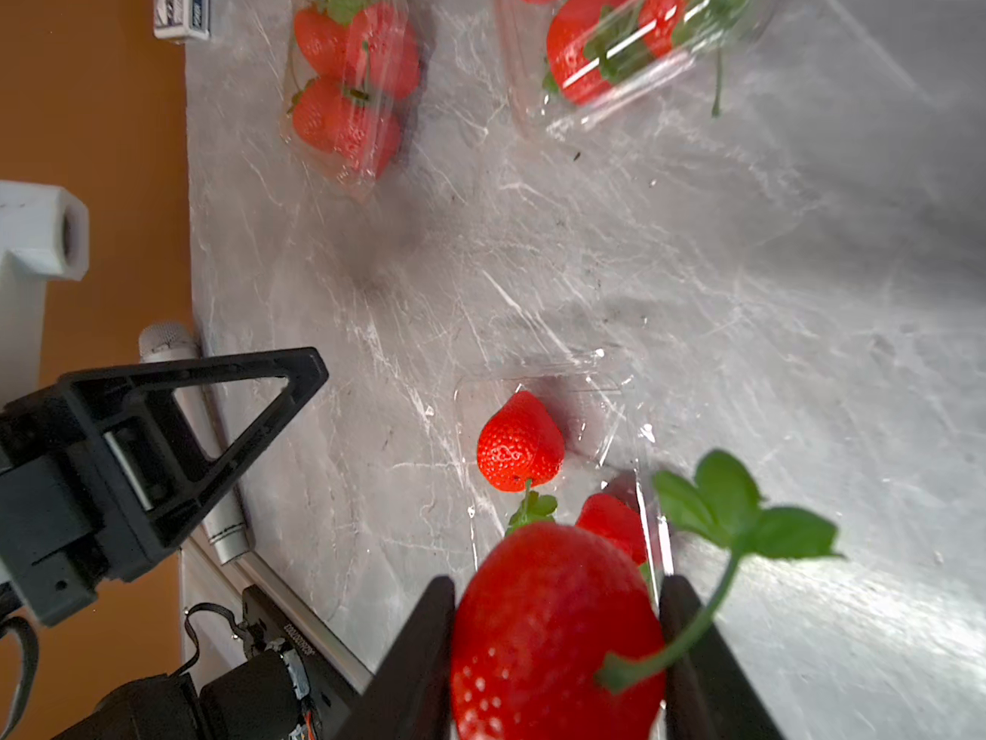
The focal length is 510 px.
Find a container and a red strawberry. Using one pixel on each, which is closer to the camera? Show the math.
Container: pixel (632, 34), depth: about 17.2 cm
Red strawberry: pixel (557, 603), depth: about 7.3 cm
Compare the depths: 7.3 < 17.2
Closer to the camera: red strawberry
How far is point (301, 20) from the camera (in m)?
0.290
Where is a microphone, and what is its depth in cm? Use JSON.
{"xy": [164, 342], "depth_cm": 50.2}
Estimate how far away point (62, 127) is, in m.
0.485
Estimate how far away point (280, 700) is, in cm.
39.9
